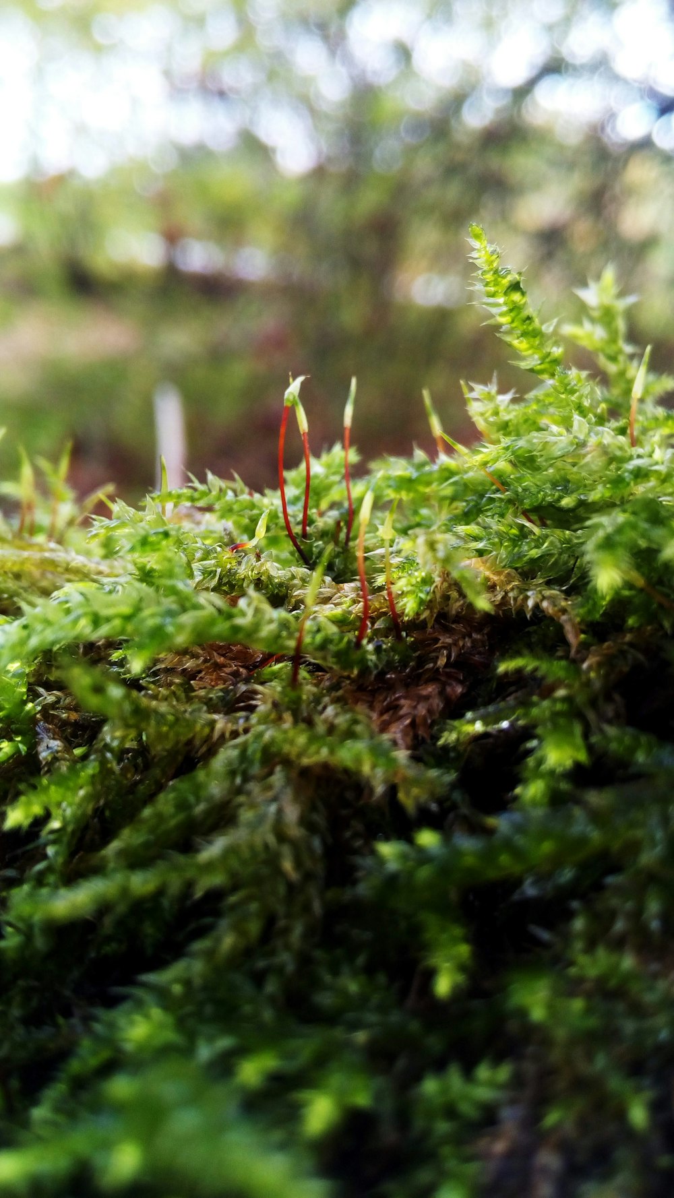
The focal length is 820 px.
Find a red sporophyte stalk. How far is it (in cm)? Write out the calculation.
Pixel: (281, 449)
Endpoints: (290, 385), (304, 564)
Size in the image = sqrt((304 - 290)^2 + (564 - 385)^2) = 180 px
Real size ≈ 1.6 cm
Distance from the camera = focal length * real size / size in the image = 820 * 1.6 / 180 = 7.3 cm
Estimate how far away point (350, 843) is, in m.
0.058
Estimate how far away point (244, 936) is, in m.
0.052
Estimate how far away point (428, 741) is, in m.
0.061
